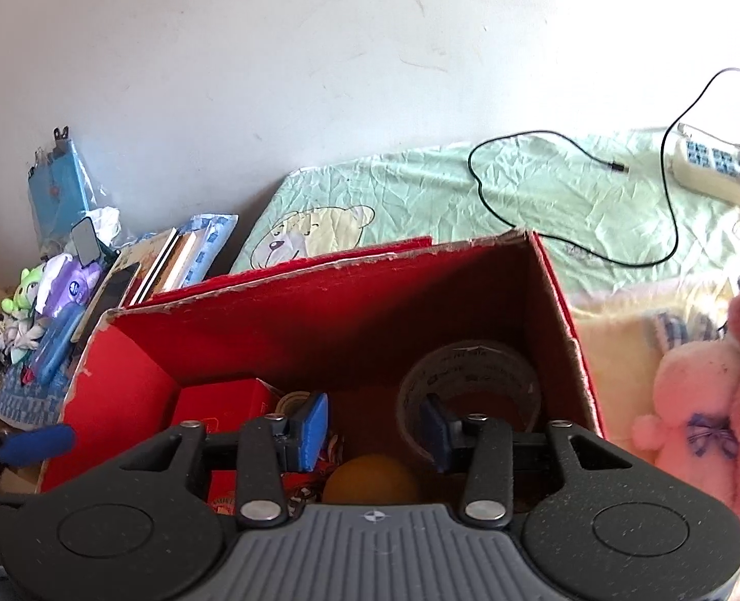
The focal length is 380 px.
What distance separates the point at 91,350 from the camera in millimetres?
213

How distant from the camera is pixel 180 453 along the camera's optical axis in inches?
2.80

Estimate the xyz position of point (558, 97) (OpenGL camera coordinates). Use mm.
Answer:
(262, 286, -434)

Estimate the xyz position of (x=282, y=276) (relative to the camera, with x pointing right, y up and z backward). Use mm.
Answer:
(-47, 13, -201)

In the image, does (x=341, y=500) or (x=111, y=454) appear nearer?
(x=341, y=500)

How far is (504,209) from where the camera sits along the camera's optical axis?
0.390 m

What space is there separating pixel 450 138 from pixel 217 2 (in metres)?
0.403

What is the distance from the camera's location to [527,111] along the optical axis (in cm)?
46.2

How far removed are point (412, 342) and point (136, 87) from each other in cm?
63.0

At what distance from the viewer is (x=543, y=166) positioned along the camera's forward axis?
0.427 metres

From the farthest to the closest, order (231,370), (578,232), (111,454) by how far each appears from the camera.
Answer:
(578,232) → (231,370) → (111,454)

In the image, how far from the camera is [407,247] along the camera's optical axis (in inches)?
7.47

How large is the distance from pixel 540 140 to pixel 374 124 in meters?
0.240

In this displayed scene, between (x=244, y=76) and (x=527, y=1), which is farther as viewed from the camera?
(x=244, y=76)

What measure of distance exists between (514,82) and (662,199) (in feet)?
0.822

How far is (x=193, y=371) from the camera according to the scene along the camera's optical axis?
280mm

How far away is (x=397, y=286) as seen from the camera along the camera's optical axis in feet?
0.666

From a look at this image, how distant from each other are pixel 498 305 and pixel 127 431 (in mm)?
270

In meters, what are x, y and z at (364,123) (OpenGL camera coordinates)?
(-0.009, 0.260, -0.521)

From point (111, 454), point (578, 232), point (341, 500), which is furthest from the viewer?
point (578, 232)

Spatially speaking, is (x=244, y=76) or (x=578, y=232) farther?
(x=244, y=76)

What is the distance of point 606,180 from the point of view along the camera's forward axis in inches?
14.96

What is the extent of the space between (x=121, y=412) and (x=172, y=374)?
2.52 inches
